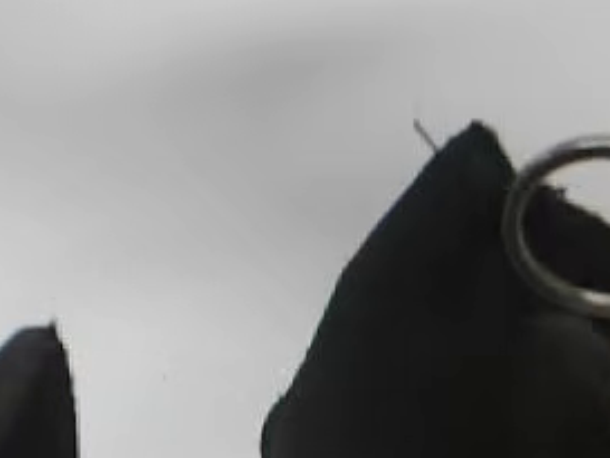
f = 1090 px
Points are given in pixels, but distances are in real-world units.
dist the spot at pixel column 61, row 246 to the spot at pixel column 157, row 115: 5.5 centimetres.
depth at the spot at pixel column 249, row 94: 36.9 centimetres.
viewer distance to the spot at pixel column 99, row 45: 37.9 centimetres.
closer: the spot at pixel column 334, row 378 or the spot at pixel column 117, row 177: The spot at pixel column 334, row 378.
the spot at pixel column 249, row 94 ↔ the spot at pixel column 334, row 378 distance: 18.4 centimetres.
